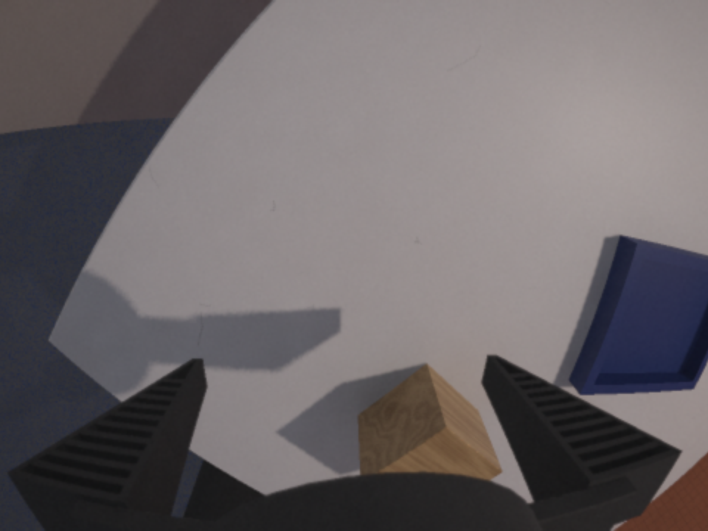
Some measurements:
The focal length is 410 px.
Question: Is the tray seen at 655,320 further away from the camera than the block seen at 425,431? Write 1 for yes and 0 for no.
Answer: 1

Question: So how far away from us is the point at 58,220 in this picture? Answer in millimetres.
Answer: 1096

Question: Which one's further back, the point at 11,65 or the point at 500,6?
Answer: point at 11,65

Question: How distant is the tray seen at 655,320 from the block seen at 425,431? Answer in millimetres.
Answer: 169

